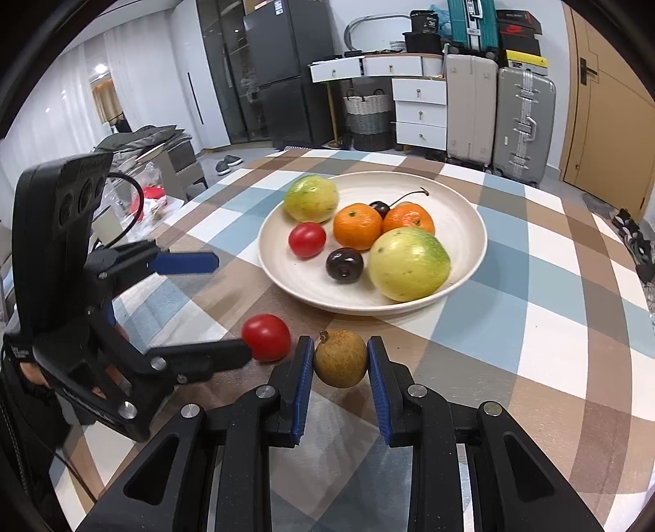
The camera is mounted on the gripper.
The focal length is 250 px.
the red tomato at (x=308, y=237) width: 0.03 m.
the large green fruit at (x=408, y=261) est. width: 0.05 m.
the large green fruit at (x=408, y=261)–the cream plate at (x=458, y=222) distance: 0.11 m.
the cream plate at (x=458, y=222) camera distance: 0.21 m.
farther from camera (the large green fruit at (x=408, y=261) vs the small brown fruit at (x=339, y=357)): The large green fruit.
